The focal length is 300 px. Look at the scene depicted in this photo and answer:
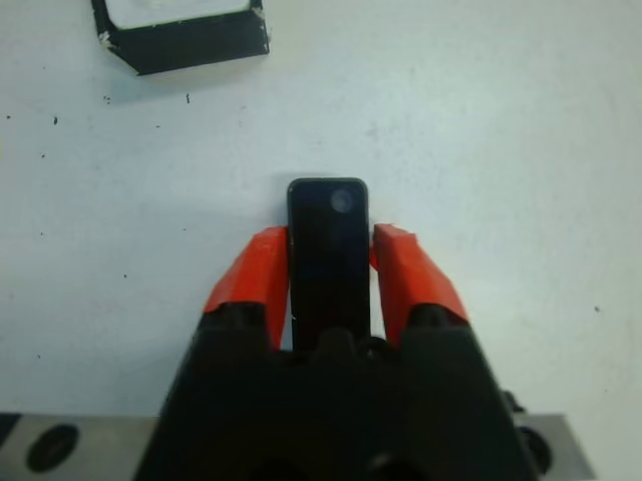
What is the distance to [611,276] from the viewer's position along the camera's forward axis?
12.9cm

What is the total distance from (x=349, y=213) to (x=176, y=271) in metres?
0.068

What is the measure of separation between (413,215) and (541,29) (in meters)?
0.088

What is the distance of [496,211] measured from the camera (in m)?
0.121

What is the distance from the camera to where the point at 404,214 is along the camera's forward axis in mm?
118

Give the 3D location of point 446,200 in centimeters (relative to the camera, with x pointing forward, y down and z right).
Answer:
(11.9, -2.3, 4.6)

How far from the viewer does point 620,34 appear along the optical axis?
4.58 inches

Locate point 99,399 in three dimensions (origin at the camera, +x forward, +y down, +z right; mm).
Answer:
(115, 55, -90)

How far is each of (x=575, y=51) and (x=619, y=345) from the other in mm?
128

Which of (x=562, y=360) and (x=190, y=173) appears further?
(x=562, y=360)

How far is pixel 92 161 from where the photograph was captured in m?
0.106

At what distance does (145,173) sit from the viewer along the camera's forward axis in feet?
0.356

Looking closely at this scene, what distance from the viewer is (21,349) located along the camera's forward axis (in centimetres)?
11.1

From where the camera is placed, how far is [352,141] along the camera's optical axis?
0.372 ft

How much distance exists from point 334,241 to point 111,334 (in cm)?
9.2

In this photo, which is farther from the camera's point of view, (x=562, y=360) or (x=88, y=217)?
(x=562, y=360)

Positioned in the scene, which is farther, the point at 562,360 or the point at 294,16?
the point at 562,360

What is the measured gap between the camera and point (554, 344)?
13.0cm

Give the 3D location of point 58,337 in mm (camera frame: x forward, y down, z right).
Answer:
(111, 29, -103)

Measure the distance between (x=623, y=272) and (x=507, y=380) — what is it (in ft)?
0.230

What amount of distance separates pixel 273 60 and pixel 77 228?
9.4cm
